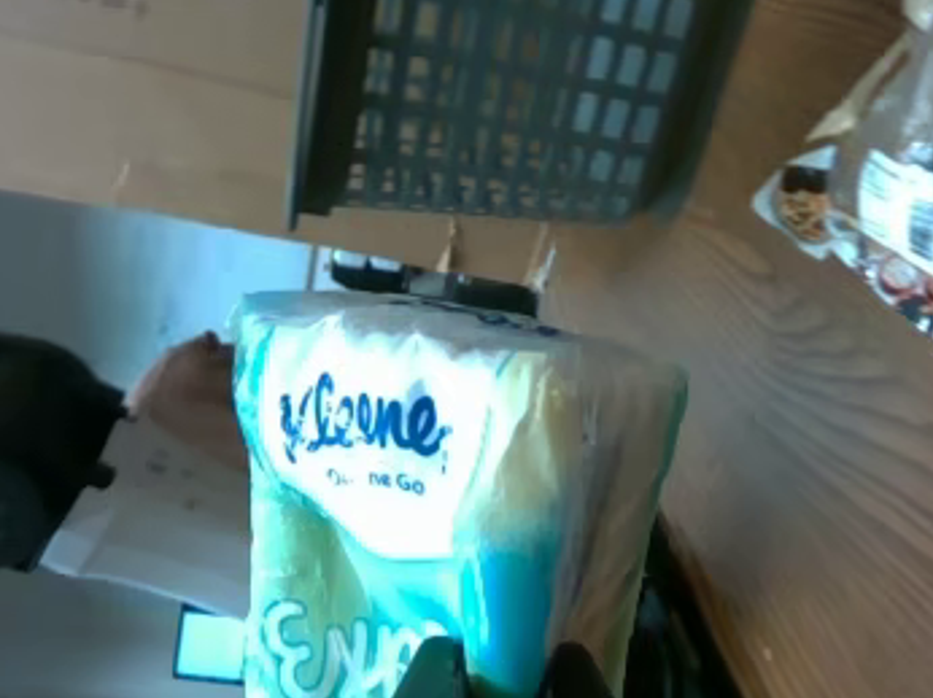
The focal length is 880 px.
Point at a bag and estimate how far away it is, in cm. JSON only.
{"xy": [465, 432], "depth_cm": 9.2}
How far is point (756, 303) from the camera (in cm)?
52.4
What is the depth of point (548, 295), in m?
0.961
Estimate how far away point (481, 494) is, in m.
0.089
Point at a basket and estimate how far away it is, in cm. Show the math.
Pixel: (524, 41)
Edges: (306, 53), (732, 53)
Span in the image = 732 − 306 = 426 px
True span ≈ 28.2 cm
Depth = focal length × true span / span in the image = 880 × 28.2 / 426 = 58.3 cm
